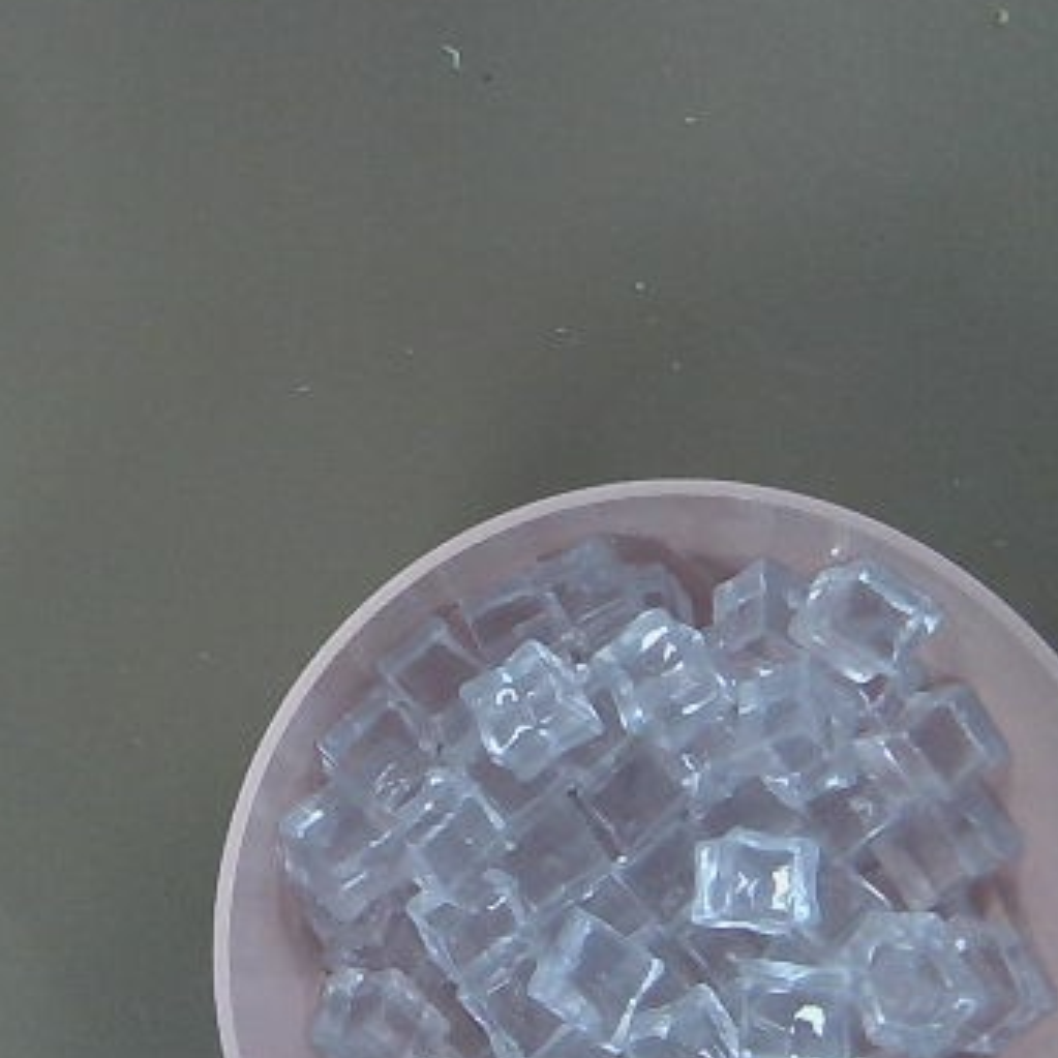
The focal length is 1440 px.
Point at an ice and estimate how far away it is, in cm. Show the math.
Pixel: (752, 876)
Endpoints: (697, 878), (815, 884)
Span in the image = sqrt((815 - 697)^2 + (884 - 878)^2) = 118 px
Real span: about 2.7 cm
Distance from the camera = focal length * real span / span in the image = 1440 * 2.7 / 118 = 32.9 cm
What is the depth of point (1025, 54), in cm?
40.4
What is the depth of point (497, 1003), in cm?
34.3
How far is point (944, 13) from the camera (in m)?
0.406
